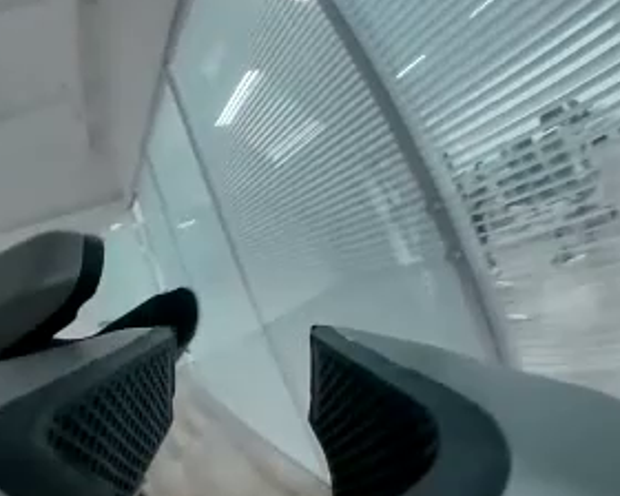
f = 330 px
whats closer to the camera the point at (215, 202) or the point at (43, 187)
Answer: The point at (215, 202).
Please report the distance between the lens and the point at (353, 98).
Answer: 0.77 m.
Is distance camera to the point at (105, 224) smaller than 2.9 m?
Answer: No.
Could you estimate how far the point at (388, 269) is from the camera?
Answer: 0.92 m.
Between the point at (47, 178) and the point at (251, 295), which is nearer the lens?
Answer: The point at (251, 295).
